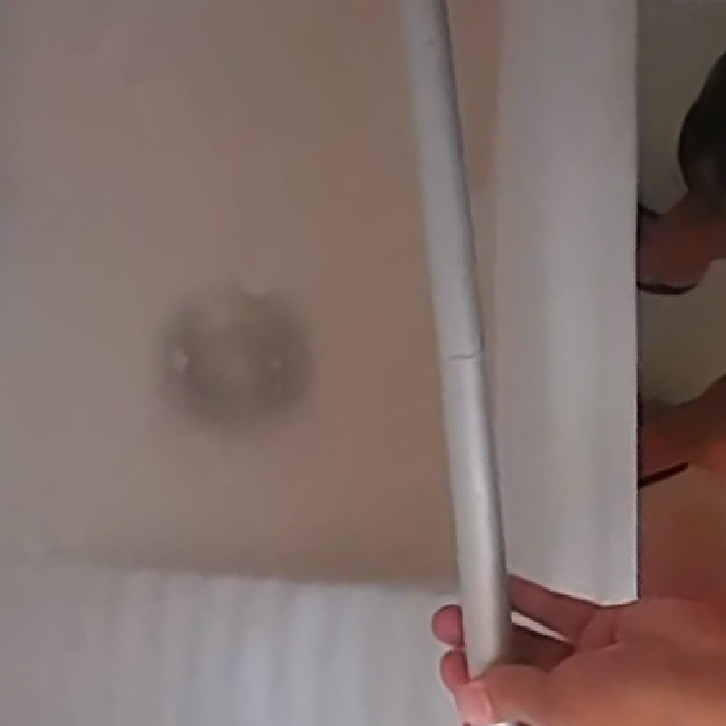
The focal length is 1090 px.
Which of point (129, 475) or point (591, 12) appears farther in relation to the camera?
point (129, 475)

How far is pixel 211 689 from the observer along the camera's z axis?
0.64 m

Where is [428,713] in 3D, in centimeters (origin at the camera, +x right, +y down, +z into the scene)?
(3.7, 20.2, 63.0)

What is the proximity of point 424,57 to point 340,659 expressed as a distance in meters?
0.35

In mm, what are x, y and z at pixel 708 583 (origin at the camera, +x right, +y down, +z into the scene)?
(324, 208, 1053)

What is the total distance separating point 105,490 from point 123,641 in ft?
0.49

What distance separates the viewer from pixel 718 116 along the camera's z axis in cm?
101.4

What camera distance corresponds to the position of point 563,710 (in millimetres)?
443

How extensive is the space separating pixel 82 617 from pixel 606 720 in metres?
0.34

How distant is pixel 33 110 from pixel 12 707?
15.64 inches

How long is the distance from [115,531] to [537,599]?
0.35 m

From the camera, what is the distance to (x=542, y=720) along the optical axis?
1.473ft

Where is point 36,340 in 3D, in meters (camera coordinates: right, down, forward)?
(-0.234, -0.016, 0.764)

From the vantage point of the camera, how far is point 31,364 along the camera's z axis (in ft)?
2.49

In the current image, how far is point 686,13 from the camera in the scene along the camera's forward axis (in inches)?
60.53

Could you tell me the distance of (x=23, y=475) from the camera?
0.74 m

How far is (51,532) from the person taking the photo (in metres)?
0.73

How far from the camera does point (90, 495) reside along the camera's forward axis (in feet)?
2.48

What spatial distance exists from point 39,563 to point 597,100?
1.475 feet
